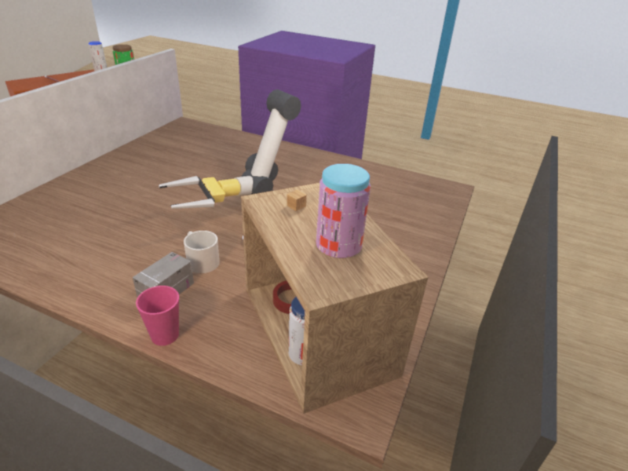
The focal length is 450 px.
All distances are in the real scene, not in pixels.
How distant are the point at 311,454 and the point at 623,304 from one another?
172.5 cm

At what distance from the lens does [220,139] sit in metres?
1.892

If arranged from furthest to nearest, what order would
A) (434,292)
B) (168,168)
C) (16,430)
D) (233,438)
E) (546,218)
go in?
1. (168,168)
2. (233,438)
3. (434,292)
4. (546,218)
5. (16,430)

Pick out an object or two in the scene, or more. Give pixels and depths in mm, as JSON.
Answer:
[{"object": "jar", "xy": [342, 209], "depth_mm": 752}, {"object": "cube", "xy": [296, 200], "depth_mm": 926}, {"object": "cup", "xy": [162, 322], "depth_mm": 933}, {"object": "mug", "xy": [202, 257], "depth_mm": 1157}]

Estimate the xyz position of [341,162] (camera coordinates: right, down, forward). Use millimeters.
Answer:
(111, -291, 1773)

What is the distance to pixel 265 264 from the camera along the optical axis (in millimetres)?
1095

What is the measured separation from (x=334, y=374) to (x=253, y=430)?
2.873 ft

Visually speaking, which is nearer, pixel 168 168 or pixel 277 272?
pixel 277 272

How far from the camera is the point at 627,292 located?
2.267 meters

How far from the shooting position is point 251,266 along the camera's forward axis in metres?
1.081

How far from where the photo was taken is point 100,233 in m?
1.309

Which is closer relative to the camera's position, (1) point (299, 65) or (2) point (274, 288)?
(2) point (274, 288)

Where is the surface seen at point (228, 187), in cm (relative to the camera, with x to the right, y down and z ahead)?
(-25.0, -14.1, 131.0)

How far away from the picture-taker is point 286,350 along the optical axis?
3.184 ft

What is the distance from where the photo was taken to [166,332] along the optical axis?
95.8cm

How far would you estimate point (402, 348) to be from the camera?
883mm

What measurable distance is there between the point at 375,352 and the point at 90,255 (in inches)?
32.93

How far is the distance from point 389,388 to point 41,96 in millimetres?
1375
